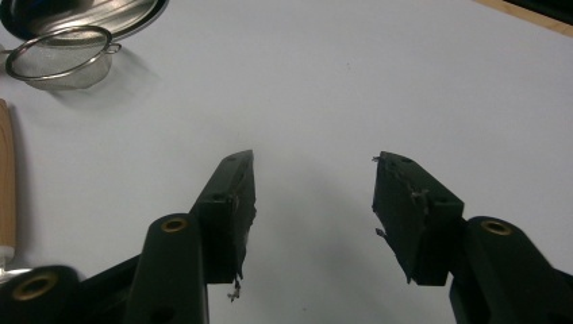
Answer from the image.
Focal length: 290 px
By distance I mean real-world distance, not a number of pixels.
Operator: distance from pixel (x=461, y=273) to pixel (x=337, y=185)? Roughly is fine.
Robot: roughly 13 centimetres
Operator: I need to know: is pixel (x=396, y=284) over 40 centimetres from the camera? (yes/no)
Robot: no
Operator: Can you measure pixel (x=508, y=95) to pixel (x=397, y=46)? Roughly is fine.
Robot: roughly 10 centimetres
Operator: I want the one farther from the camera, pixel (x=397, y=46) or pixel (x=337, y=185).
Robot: pixel (x=397, y=46)
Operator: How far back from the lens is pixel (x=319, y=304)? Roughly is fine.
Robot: roughly 16 centimetres
